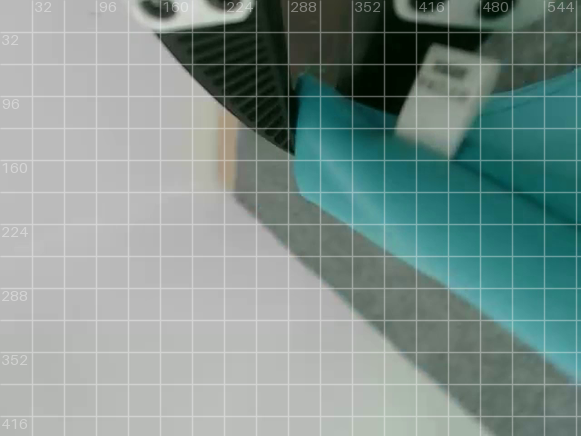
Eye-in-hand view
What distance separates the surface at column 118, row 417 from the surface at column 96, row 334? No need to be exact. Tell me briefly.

Close to 4 inches.

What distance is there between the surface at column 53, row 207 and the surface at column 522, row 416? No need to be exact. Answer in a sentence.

It's about 26 inches.

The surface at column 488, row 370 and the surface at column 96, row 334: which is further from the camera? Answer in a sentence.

The more distant is the surface at column 96, row 334.

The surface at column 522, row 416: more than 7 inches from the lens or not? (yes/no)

Yes

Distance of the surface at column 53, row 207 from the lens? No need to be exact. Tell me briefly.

24 inches from the camera.

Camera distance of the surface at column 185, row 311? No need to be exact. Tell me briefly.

Somewhere near 23 inches.

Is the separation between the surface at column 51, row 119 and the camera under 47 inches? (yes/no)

Yes

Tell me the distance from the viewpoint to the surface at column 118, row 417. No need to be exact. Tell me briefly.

Estimated at 18 inches.

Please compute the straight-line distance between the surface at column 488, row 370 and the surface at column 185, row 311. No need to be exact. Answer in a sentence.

I'd say 15 inches.

